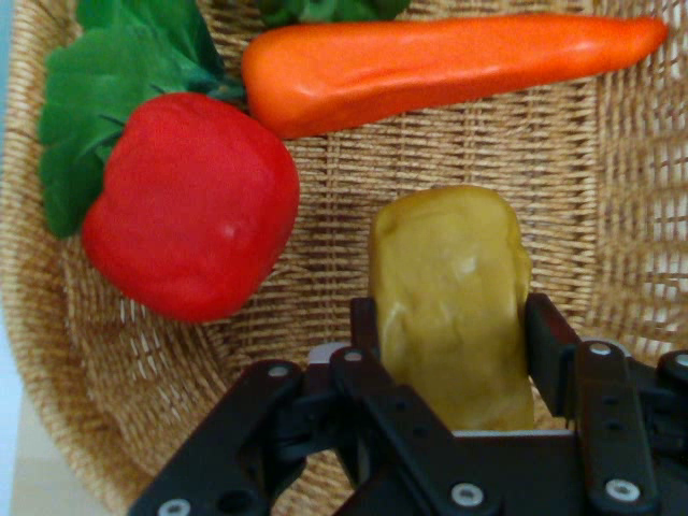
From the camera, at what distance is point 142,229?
0.703 ft

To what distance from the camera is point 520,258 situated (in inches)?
7.62

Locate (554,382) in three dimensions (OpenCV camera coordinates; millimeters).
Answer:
(52, 31, 164)

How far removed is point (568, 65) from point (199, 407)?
204mm

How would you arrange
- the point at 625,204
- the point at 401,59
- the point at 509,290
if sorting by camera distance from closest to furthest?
the point at 509,290 → the point at 401,59 → the point at 625,204

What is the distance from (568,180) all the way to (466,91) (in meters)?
0.060

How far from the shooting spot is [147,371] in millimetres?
257

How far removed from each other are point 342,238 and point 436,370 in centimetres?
10.9

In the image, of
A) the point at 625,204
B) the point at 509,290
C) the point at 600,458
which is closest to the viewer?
the point at 600,458

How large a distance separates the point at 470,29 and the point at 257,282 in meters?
0.130

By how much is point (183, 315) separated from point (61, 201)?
0.057 meters

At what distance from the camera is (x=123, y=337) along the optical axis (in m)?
0.253

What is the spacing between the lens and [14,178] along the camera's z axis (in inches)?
8.37

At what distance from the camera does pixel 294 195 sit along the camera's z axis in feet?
0.786

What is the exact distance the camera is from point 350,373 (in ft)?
0.455

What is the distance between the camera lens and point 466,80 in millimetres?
260

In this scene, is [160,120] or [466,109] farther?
[466,109]

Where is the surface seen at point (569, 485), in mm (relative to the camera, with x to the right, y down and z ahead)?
(36, 36, 105)

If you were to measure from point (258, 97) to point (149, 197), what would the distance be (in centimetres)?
6.3

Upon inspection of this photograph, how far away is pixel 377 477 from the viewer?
10.6 cm

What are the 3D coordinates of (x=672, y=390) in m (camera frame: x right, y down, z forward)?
(0.069, 0.028, 0.139)

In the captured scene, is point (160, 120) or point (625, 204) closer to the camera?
point (160, 120)
